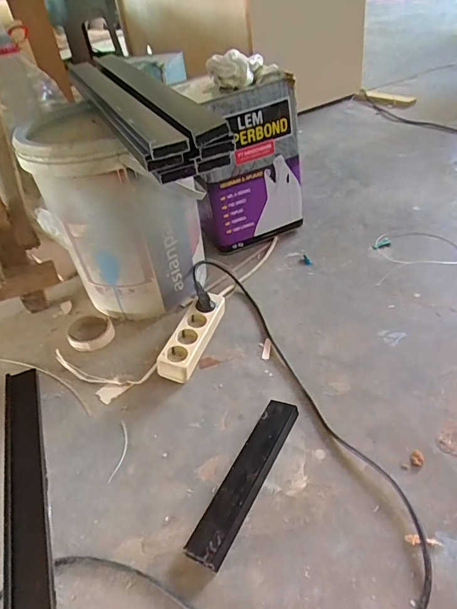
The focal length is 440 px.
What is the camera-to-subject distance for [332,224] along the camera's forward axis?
1.090 m

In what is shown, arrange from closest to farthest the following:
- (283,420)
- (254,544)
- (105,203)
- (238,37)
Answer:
1. (254,544)
2. (283,420)
3. (105,203)
4. (238,37)

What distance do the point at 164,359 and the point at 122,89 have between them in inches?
17.53

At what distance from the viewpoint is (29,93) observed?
4.380 ft

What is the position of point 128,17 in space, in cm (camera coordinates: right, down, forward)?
(-53.1, -152.3, 232.4)

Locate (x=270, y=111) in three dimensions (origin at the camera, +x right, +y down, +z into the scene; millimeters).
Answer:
(89, -407, 922)

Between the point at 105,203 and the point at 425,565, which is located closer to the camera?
the point at 425,565

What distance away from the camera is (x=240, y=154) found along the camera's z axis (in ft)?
3.042

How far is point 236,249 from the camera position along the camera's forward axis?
3.449 feet

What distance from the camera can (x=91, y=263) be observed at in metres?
0.823

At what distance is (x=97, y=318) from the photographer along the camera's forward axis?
0.881 m

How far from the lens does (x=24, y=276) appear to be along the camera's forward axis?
894 millimetres

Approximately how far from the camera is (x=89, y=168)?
2.257ft

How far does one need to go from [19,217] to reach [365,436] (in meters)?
0.741

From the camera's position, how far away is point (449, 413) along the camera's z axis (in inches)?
25.26

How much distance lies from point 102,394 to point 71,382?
0.245 ft

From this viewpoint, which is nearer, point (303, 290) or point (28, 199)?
point (303, 290)

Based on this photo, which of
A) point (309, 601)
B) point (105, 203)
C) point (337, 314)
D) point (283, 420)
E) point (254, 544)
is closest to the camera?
point (309, 601)

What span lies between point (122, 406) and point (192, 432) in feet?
0.444

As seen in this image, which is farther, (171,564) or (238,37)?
(238,37)

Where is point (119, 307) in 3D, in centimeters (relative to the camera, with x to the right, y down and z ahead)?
(-22.1, 0.6, 88.9)

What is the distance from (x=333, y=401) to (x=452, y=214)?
62.2 cm

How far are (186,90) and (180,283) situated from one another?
445mm
